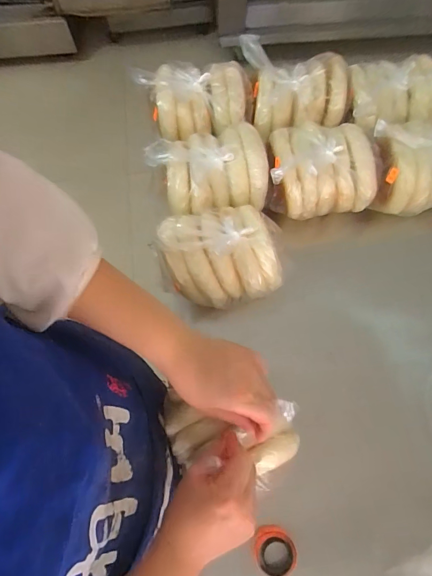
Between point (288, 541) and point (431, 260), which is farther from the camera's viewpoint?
point (431, 260)

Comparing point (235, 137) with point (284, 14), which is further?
point (284, 14)

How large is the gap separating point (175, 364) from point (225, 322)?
9.52 inches

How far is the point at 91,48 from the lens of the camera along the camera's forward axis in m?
1.782

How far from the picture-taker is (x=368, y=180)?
559 millimetres

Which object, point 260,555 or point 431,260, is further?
point 431,260

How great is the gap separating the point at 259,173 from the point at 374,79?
0.258 m

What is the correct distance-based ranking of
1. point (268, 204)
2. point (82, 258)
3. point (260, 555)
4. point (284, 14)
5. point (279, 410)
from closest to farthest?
point (82, 258) < point (279, 410) < point (260, 555) < point (268, 204) < point (284, 14)

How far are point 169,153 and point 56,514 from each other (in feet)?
1.514

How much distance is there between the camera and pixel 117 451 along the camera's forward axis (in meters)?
0.364

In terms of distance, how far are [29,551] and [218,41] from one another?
6.655 feet

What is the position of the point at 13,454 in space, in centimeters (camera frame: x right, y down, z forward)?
(-9.5, 7.8, 17.4)

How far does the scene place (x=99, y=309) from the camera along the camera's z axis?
37.6 cm

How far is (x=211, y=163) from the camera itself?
0.531m

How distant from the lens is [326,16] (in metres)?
1.690

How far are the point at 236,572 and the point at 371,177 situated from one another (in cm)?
80.4

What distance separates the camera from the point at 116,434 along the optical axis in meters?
0.368

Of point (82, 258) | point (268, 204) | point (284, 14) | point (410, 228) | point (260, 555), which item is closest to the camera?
point (82, 258)

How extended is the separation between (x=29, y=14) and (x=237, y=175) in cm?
173.9

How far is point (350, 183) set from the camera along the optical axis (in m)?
0.568

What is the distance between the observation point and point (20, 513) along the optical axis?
17.0 centimetres

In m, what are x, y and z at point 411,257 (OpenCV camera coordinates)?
(0.379, -0.058, 0.718)

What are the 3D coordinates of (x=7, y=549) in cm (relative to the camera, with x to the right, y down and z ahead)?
(-9.0, 11.2, 16.0)
